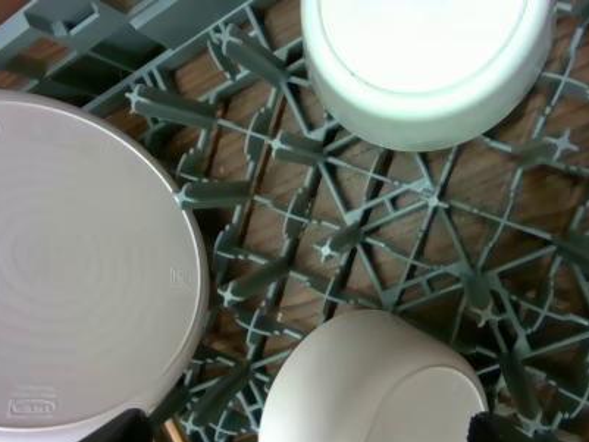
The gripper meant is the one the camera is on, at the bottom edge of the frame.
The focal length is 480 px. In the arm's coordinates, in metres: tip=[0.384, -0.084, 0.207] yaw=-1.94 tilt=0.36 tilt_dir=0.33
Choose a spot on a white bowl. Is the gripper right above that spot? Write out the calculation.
White bowl: pixel (375, 403)
Where the gripper would land: (388, 268)
Error right in the image: about 0.004 m
Error up in the image: about -0.038 m
Image right, in the arm's axes = (cos(yaw), sin(yaw)) = (cos(-1.94), sin(-1.94)) = (-0.361, -0.933)
Image up, in the arm's axes = (-sin(yaw), cos(yaw)) = (0.933, -0.361)
Move = error right * image right + error up * image up = 0.004 * (-0.361, -0.933) + (-0.038) * (0.933, -0.361) = (-0.037, 0.010) m
Goal = tip + move = (0.384, -0.084) + (-0.037, 0.010) = (0.347, -0.074) m
Distance to move = sqrt((-0.037)^2 + 0.010^2) = 0.038 m
Lined up (within 0.02 m)? 0.038 >= 0.02, so no
